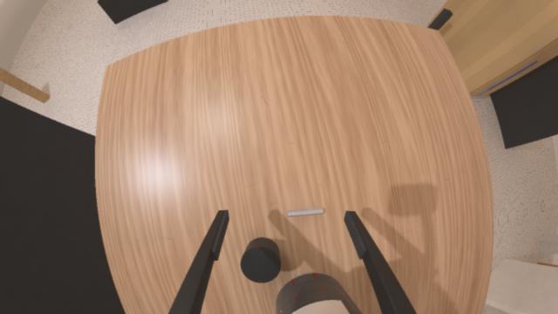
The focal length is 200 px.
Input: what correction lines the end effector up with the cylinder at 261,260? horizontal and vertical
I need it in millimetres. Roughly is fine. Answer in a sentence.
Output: Lining up the fingers on the cylinder at 261,260 means moving them 21 mm left and 42 mm down.
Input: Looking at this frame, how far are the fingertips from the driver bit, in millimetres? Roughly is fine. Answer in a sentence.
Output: The driver bit is located 50 mm from the end effector's fingertips.
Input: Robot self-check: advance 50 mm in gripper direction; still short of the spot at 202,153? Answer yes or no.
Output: yes
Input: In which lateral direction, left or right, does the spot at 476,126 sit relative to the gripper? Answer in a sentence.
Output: To grasp the spot at 476,126, the jaws have to slide right.
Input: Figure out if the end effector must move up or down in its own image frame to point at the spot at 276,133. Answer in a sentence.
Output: In this camera frame, the fingers aim at the spot at 276,133 once they move up.
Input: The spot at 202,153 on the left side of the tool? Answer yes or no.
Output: yes
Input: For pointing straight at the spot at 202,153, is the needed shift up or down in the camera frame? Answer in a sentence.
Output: To aim directly at the spot at 202,153, the end effector must shift, in its own camera frame, up.
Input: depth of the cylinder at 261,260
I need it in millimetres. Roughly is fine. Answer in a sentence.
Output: The cylinder at 261,260 lies at roughly 153 mm from the camera.
